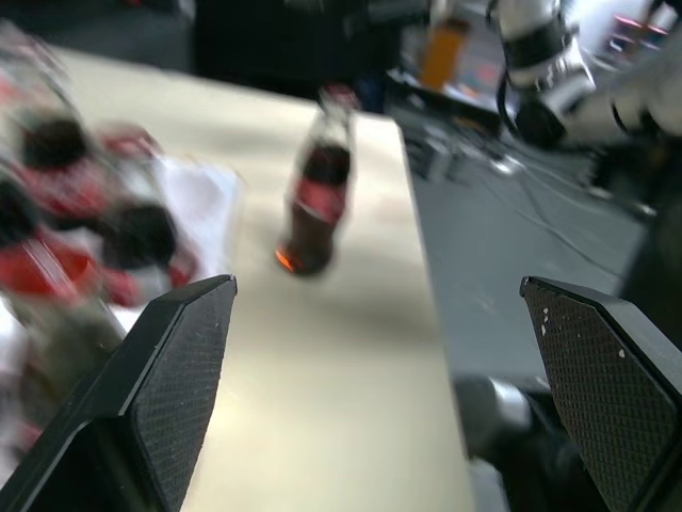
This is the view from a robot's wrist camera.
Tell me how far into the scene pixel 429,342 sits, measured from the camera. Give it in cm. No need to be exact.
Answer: 39 centimetres.
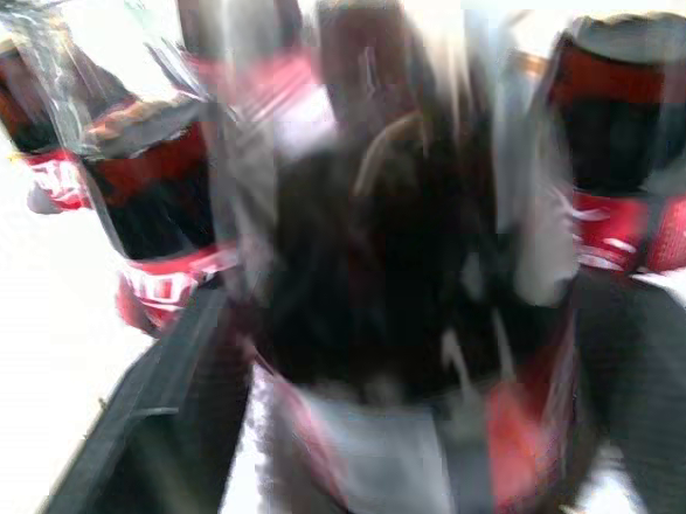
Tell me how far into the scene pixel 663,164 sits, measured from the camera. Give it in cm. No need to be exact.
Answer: 10 centimetres.
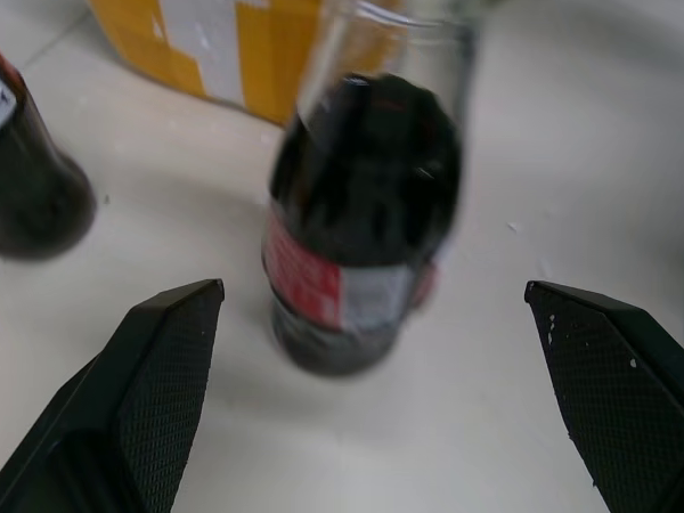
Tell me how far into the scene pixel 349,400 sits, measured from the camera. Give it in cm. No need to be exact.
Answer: 20 centimetres.
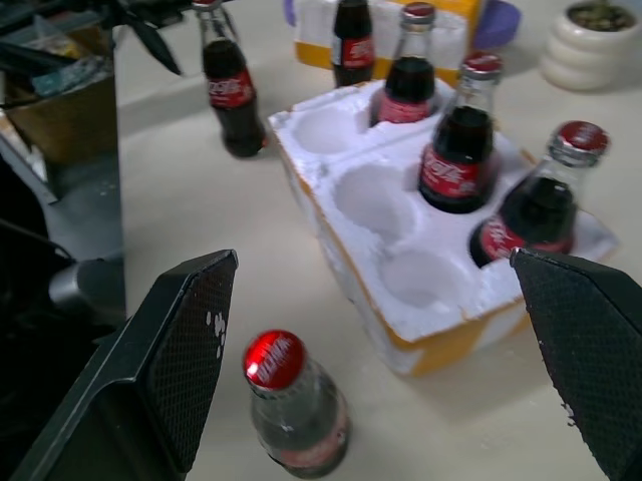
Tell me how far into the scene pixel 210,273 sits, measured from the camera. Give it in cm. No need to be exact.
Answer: 8 centimetres.
